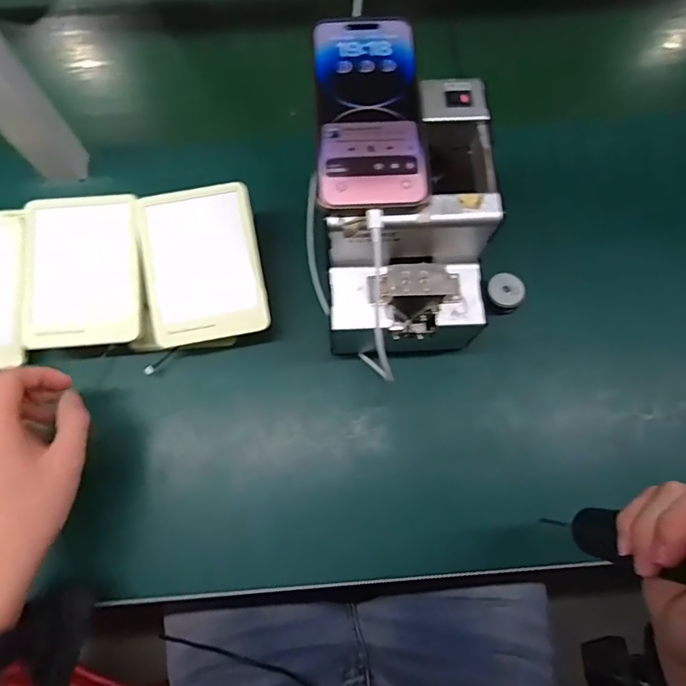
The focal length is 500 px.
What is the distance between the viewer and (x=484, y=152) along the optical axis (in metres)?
0.37

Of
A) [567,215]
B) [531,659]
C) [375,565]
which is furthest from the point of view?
[567,215]

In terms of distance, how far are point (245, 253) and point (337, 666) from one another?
0.41 meters

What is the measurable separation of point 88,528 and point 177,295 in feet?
0.66

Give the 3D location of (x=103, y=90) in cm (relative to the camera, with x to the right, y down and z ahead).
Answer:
(-29.4, -31.0, 60.9)

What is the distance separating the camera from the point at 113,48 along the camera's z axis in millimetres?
595

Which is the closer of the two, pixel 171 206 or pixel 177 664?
pixel 171 206

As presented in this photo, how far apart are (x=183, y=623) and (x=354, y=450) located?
0.32 m

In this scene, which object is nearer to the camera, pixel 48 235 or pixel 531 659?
pixel 48 235

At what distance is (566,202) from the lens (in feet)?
1.92

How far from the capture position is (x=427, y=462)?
1.478 feet

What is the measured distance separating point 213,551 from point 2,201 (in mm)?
475

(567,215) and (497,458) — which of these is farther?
(567,215)

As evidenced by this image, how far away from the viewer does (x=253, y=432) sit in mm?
447

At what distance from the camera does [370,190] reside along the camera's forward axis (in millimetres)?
341

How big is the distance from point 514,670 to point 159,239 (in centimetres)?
54.3

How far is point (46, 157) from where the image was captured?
47.0 centimetres

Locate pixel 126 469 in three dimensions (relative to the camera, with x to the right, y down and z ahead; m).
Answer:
(-0.183, 0.107, 0.422)

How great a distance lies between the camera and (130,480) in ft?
1.38

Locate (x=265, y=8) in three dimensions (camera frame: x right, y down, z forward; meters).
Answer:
(-0.090, -0.384, 0.571)

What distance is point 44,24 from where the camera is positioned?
23.26 inches

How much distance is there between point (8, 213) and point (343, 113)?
1.032 ft

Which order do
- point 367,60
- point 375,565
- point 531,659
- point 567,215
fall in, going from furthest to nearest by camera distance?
point 567,215, point 531,659, point 375,565, point 367,60
